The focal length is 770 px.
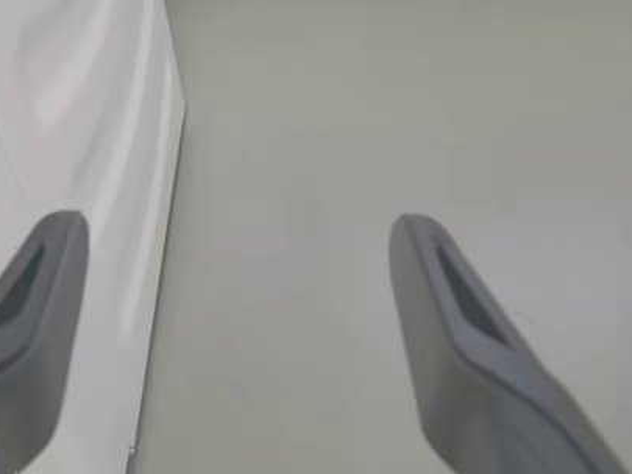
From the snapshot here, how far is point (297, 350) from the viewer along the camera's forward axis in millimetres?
568

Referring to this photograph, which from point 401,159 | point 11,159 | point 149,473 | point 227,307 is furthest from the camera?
point 401,159

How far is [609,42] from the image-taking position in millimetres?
775

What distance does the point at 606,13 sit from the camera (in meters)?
0.80

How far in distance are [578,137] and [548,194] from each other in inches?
2.95

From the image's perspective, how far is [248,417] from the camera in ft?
1.75

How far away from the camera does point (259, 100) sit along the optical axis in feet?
2.48

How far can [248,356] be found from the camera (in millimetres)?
568

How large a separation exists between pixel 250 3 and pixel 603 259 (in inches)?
18.82

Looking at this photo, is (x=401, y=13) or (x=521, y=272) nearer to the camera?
(x=521, y=272)

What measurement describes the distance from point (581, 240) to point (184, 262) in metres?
0.31

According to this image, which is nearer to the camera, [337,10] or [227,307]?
[227,307]

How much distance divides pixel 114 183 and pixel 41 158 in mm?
132

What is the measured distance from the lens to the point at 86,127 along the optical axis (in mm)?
428

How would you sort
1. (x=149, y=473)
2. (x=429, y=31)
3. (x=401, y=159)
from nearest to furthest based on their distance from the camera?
(x=149, y=473) → (x=401, y=159) → (x=429, y=31)

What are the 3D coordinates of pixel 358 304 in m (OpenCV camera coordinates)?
(0.031, 0.049, 0.590)

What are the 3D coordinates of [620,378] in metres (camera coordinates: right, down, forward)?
(0.195, 0.089, 0.542)

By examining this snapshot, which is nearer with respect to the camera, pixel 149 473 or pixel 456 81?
pixel 149 473

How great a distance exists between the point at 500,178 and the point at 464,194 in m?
0.04

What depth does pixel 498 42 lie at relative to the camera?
2.585 feet

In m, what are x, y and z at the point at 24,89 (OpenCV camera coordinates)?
(-0.134, -0.067, 0.336)

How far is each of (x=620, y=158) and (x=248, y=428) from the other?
1.264ft

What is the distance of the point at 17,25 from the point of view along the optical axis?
0.33 meters
